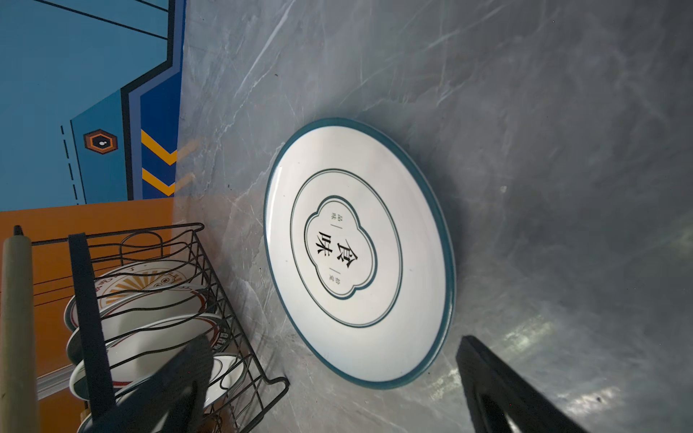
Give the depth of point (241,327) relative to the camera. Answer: 36.0 cm.
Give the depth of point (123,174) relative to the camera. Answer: 49.1 cm.
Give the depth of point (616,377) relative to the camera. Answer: 9.8 cm.
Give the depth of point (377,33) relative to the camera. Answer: 15.1 cm.
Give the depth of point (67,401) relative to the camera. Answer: 70.6 cm.
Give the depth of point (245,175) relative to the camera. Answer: 29.8 cm.
